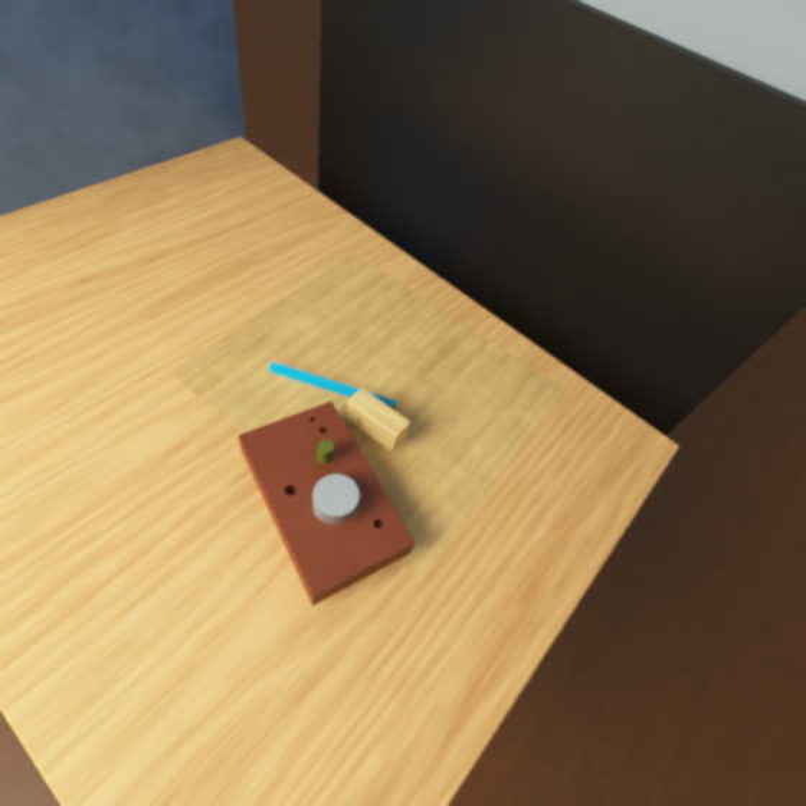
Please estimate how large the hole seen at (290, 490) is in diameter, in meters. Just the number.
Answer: 0.013
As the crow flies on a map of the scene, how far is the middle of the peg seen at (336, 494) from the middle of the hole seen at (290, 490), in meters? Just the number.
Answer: 0.049
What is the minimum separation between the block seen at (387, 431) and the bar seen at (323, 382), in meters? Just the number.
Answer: 0.008
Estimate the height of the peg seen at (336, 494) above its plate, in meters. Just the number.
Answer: 0.022
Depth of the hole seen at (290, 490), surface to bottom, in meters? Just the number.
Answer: 0.012
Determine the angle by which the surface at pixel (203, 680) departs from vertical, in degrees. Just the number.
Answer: 90
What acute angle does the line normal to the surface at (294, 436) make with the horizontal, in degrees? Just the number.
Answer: 90
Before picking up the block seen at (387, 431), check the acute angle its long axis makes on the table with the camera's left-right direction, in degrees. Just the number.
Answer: 36
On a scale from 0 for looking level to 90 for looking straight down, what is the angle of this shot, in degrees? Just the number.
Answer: 53
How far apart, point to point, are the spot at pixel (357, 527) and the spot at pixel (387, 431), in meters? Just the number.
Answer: 0.122
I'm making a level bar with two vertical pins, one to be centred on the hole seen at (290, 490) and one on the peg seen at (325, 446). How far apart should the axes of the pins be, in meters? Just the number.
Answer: 0.053
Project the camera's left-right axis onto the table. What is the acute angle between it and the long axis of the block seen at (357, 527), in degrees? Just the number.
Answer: 60
